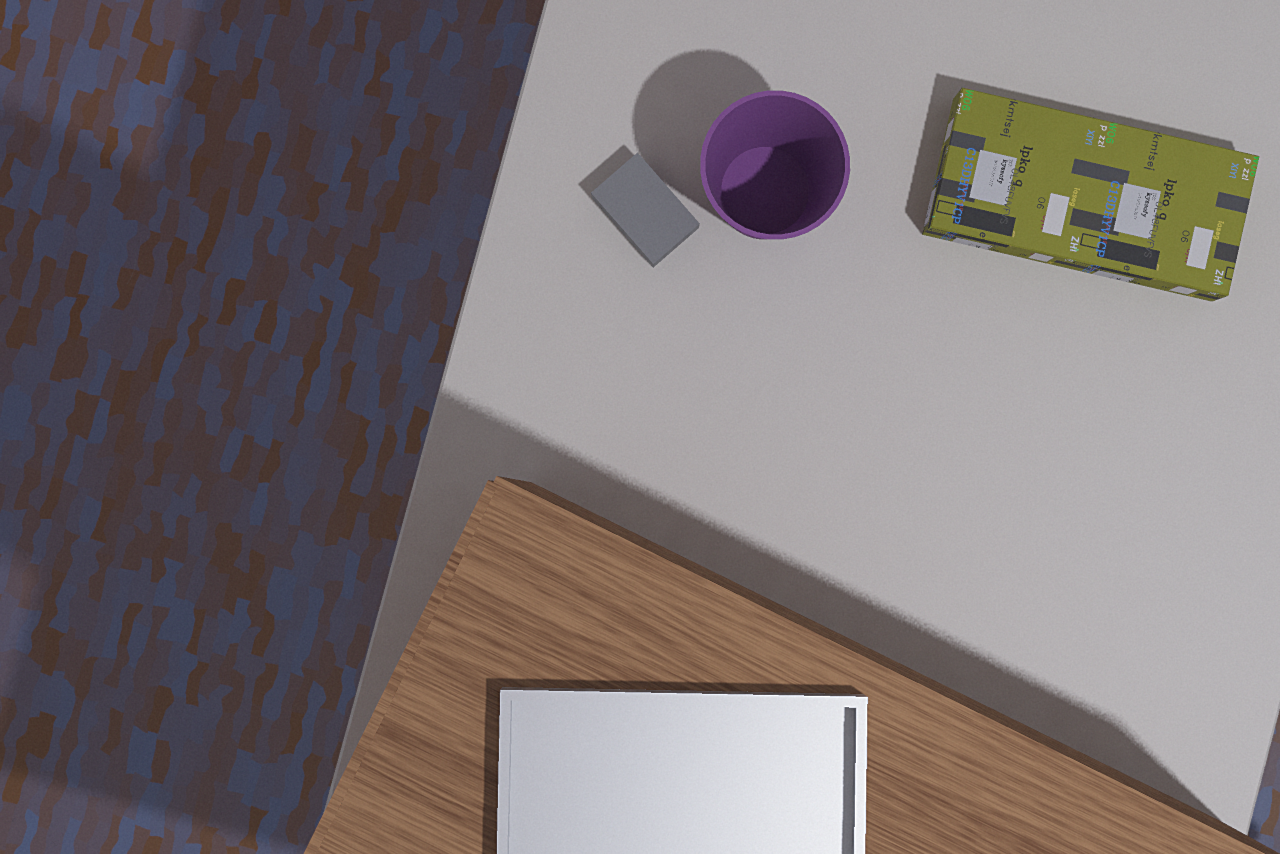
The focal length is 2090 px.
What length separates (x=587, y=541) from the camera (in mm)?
980

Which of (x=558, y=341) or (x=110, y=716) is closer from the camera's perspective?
(x=558, y=341)

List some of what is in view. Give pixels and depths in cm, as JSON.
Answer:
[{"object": "block", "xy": [645, 210], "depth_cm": 127.4}]

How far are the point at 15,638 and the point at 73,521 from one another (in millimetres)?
131

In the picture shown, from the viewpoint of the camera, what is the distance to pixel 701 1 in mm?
1300

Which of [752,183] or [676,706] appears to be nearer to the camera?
[676,706]

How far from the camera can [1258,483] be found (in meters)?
1.289

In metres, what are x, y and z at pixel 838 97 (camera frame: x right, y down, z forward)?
(0.124, -0.205, 1.298)

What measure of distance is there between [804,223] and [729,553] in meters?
0.210

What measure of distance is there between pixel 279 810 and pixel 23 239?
0.635 metres

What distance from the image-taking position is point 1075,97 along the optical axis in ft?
4.259

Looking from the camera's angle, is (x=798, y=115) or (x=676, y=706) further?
(x=798, y=115)

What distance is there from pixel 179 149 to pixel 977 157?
43.44 inches

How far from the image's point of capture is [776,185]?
4.240 ft

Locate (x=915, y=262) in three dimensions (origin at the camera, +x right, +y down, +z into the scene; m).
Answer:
(0.171, -0.102, 1.295)

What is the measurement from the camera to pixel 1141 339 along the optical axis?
4.241 feet

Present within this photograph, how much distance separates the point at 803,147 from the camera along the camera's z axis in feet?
4.150

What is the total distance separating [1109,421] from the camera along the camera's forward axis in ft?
4.235
